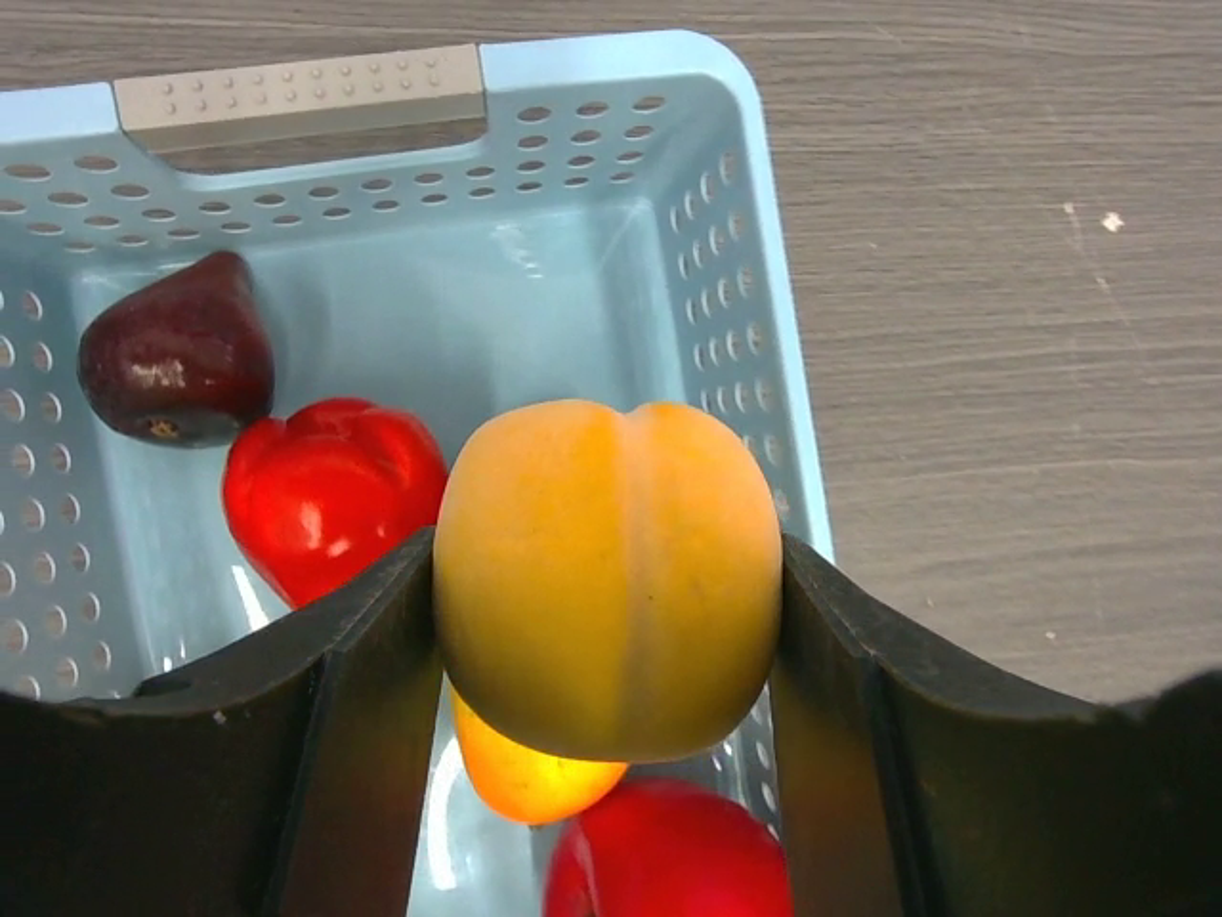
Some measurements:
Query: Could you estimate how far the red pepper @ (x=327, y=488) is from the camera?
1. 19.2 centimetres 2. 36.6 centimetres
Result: 1
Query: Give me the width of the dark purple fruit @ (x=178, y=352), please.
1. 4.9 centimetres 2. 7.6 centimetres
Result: 1
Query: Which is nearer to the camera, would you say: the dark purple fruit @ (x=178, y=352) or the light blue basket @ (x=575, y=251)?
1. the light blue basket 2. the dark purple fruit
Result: 2
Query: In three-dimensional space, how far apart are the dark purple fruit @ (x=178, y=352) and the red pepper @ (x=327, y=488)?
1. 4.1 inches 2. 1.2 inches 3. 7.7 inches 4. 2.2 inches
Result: 4
